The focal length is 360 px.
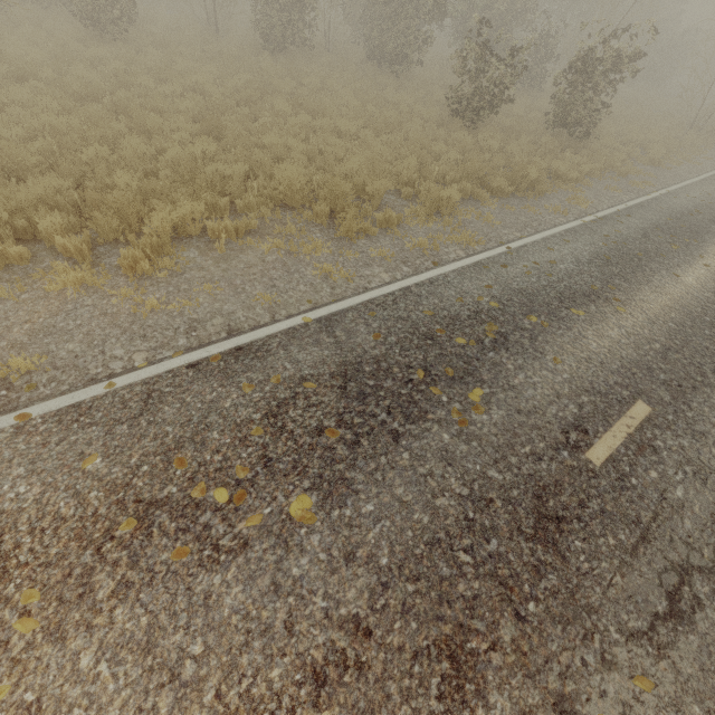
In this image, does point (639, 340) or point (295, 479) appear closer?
point (295, 479)

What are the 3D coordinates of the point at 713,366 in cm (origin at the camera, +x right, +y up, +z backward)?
(550, -15, -552)

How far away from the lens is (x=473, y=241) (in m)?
7.71

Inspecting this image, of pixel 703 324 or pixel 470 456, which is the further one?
pixel 703 324

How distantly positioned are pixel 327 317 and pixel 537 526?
11.6ft

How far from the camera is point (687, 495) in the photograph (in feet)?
12.8

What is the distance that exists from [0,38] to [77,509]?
1739 cm

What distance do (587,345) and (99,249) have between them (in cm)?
778

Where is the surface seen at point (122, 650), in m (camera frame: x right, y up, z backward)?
(-1.60, -2.00, -2.44)

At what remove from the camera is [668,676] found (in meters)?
2.79

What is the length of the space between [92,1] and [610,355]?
20.5m

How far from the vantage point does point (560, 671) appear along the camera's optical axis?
2.71m

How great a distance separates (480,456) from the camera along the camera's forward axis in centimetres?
386

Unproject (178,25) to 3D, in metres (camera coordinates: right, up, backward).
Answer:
(-9.19, 17.04, -18.33)

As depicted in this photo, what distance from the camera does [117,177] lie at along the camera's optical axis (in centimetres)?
720

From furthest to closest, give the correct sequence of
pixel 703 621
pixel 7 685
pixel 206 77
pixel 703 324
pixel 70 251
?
pixel 206 77 > pixel 703 324 > pixel 70 251 > pixel 703 621 > pixel 7 685

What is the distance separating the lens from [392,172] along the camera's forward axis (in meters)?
9.59

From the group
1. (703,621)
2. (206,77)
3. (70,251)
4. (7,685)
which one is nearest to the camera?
(7,685)

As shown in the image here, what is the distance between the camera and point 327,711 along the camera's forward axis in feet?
7.79

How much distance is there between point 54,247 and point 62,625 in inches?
217

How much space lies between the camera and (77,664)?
7.75 ft

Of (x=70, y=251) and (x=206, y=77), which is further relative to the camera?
(x=206, y=77)

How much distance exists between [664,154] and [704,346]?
15.3m
